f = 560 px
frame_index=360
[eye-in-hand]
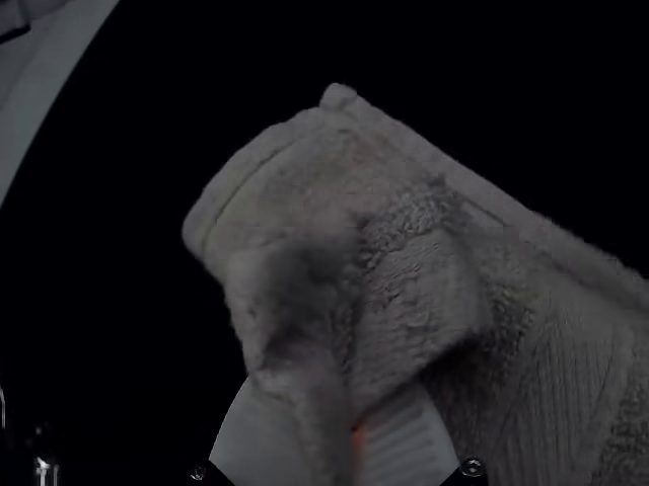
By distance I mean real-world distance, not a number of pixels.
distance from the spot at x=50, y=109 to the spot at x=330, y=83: 34.1 cm
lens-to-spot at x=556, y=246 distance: 17.0 cm
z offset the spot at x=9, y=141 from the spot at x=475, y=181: 31.9 cm
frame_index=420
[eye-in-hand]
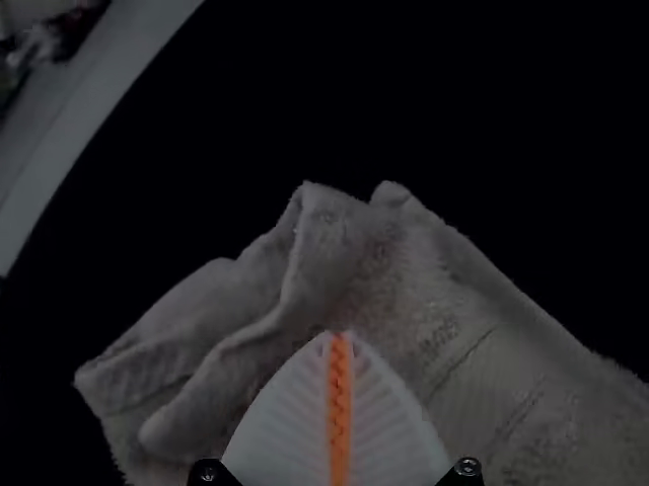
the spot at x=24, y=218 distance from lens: 49.7 cm
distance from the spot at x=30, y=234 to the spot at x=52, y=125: 19.9 cm
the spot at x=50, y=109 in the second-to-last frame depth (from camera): 45.9 cm
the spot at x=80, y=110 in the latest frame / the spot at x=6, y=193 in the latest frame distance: 17.3 cm
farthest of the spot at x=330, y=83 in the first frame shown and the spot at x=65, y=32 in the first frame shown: the spot at x=65, y=32 in the first frame shown
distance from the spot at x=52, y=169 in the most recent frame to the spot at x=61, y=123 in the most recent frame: 8.9 cm
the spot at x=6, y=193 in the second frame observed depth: 59.0 cm
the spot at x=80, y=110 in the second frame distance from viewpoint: 52.8 cm
